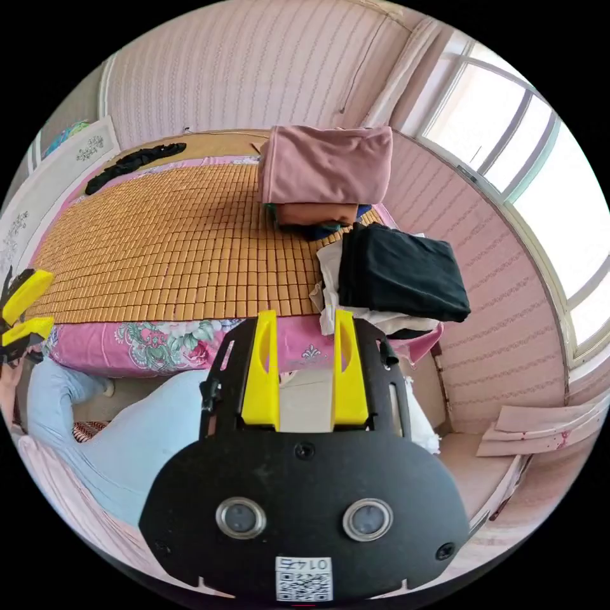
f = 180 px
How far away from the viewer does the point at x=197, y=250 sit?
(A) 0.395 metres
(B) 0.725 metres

A

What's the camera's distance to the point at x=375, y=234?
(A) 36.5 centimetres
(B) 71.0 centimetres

A

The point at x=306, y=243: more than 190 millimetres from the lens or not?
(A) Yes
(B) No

A

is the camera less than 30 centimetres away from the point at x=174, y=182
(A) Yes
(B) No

B

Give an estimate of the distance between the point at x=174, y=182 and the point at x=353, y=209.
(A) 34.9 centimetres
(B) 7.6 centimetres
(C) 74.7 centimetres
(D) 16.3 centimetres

C

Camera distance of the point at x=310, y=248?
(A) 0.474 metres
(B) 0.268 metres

A

